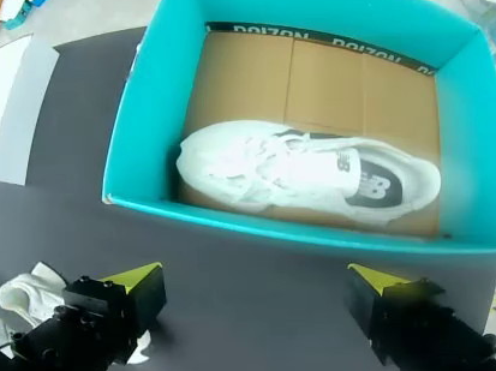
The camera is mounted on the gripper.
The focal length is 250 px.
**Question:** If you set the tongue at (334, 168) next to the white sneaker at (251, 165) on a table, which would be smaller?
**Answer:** The tongue.

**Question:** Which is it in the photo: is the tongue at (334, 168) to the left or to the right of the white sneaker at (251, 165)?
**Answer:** Right.

